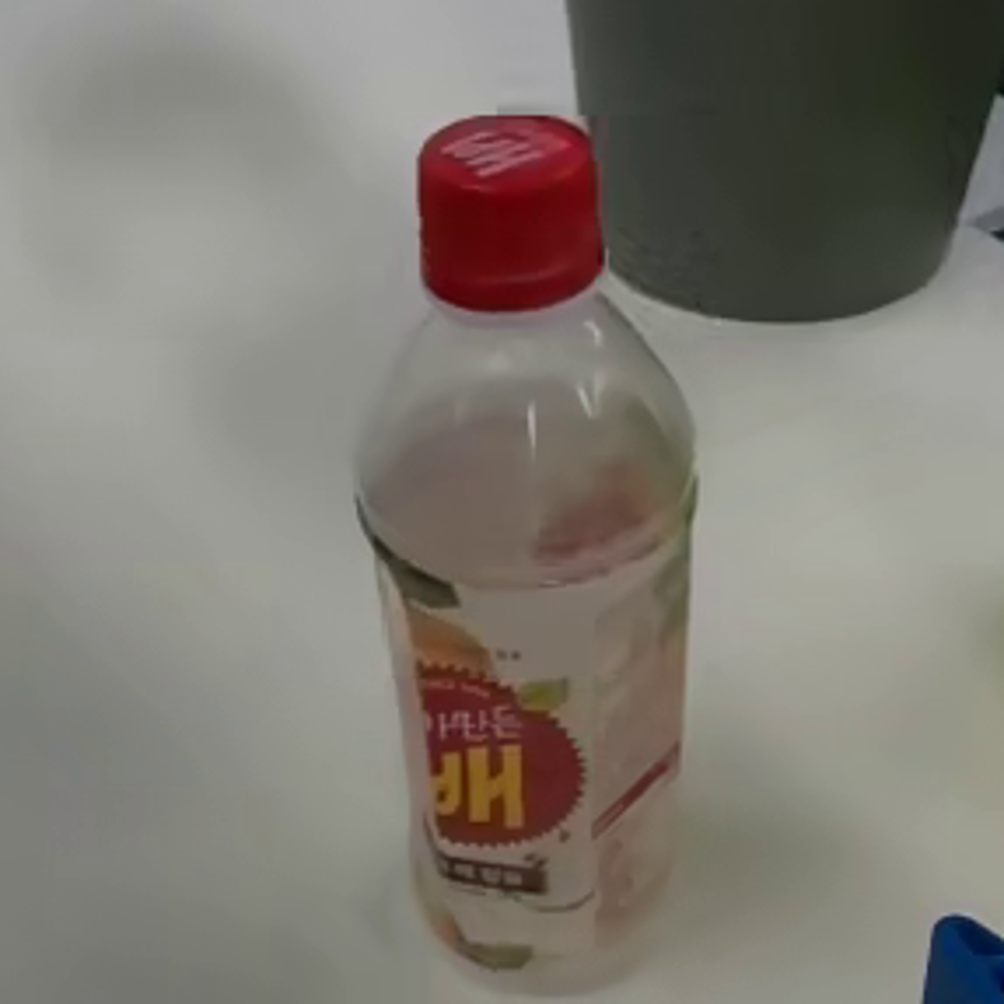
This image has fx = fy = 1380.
(1) Determine whether the bottle at x=526, y=561 is narrower than 0.13 metres. Yes or no?
Solution: yes
(2) What's the distance to the bottle at x=526, y=561 from the camera position?
Solution: Looks like 0.250 metres.
